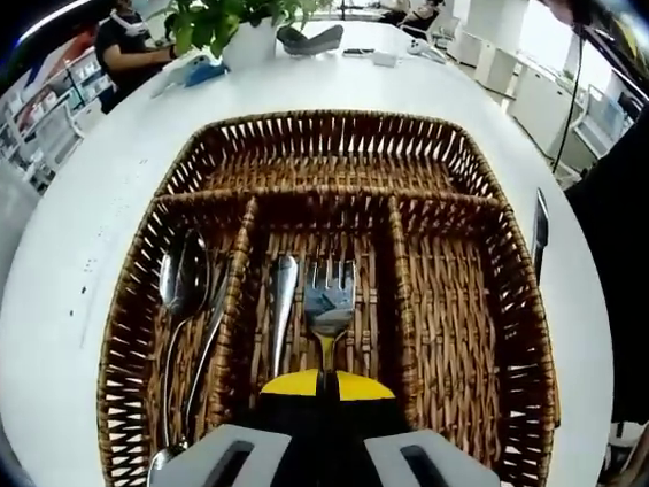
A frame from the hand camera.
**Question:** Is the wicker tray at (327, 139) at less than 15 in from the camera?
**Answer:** Yes

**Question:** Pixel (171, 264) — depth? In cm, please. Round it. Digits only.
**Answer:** 14

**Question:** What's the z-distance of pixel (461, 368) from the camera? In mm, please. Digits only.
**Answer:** 119

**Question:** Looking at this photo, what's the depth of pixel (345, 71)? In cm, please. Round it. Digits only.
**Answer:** 39

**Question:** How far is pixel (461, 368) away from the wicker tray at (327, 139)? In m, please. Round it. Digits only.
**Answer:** 0.22

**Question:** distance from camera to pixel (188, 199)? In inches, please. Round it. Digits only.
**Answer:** 6

